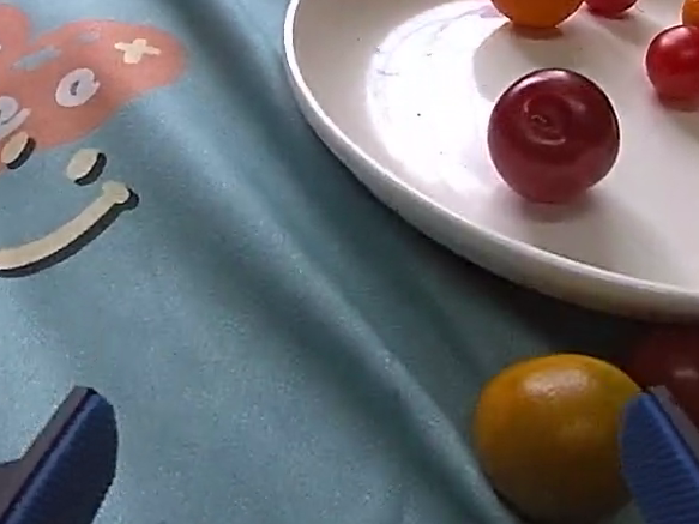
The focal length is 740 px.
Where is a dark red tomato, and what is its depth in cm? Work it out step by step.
Location: (555, 124)
Endpoints: (497, 171), (607, 98)
Size in the image = √((607 − 497)² + (171 − 98)²) = 132 px
Physical size ≈ 3.9 cm
Distance from the camera = focal length × physical size / size in the image = 740 × 3.9 / 132 = 21.9 cm
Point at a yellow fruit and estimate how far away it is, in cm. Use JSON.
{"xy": [548, 416], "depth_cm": 14.4}
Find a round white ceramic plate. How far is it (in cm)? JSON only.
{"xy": [402, 59], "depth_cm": 28.3}
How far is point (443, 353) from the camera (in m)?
0.18
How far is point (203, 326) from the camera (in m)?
0.19
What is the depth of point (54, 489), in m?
0.09
